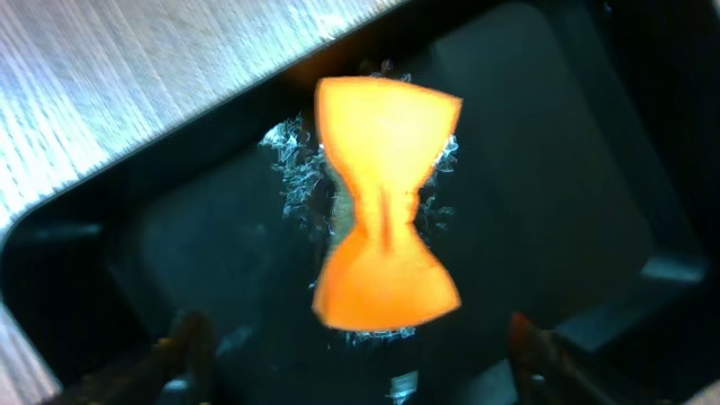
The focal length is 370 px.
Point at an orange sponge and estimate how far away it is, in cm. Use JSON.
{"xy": [386, 290], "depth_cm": 13.2}
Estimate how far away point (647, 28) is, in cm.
15.4
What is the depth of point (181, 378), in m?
0.081
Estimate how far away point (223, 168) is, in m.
0.159
